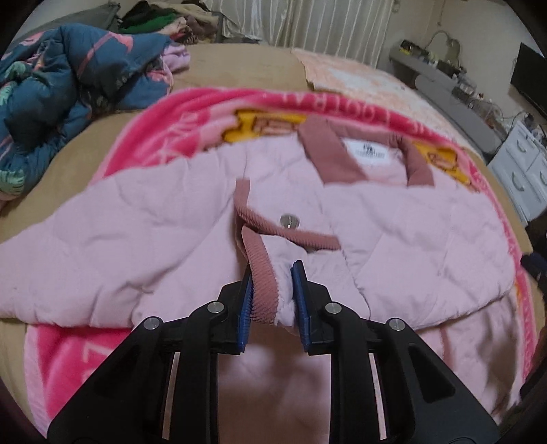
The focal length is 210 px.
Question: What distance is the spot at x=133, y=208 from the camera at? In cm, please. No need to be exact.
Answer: 17

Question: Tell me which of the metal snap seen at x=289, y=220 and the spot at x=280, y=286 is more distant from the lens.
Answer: metal snap seen at x=289, y=220

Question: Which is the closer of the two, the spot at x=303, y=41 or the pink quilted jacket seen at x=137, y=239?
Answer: pink quilted jacket seen at x=137, y=239

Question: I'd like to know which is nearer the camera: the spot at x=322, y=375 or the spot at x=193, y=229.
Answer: spot at x=322, y=375

